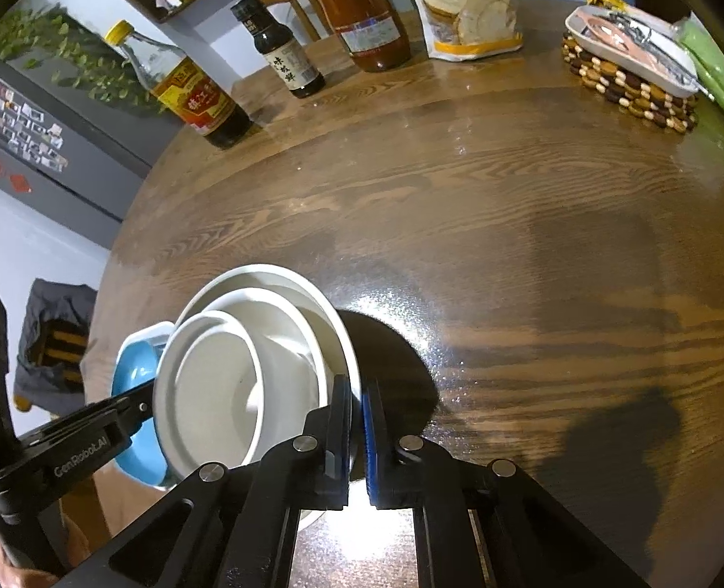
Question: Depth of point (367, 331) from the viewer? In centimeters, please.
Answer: roughly 18cm

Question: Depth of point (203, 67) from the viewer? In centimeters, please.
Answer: roughly 89cm

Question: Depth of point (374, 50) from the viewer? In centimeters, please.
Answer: roughly 24cm

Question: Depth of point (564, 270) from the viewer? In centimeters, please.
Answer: roughly 14cm

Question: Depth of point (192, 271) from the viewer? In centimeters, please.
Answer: roughly 27cm

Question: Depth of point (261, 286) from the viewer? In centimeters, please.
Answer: roughly 15cm

